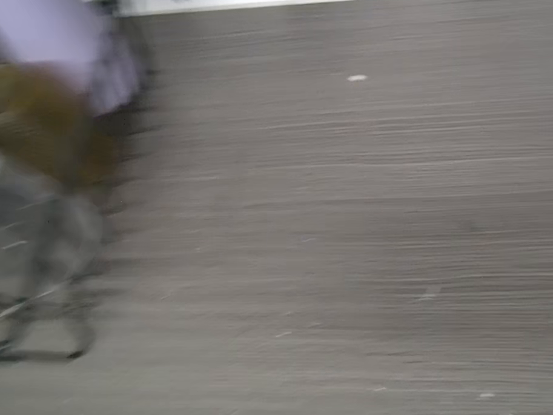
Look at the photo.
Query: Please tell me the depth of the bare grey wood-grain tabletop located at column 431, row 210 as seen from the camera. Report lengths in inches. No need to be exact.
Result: 12in
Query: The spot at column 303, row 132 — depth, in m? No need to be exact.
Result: 0.38m
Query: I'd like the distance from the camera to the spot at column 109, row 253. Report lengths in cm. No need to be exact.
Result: 37cm
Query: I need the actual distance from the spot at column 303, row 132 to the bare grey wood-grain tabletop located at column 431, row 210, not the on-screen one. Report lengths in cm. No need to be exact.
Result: 14cm
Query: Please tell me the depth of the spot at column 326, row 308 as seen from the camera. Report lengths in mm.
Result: 292mm
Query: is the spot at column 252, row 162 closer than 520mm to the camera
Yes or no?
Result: Yes
